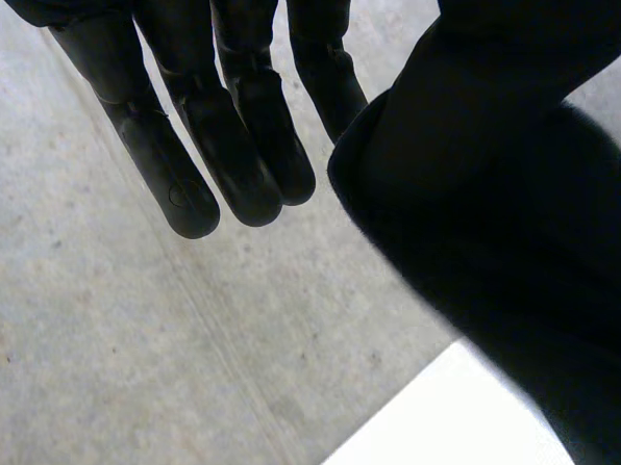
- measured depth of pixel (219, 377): 24.2 in.
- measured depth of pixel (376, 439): 24.2 in.
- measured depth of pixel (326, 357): 27.2 in.
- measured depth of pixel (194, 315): 24.5 in.
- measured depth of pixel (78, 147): 24.2 in.
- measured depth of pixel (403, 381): 29.1 in.
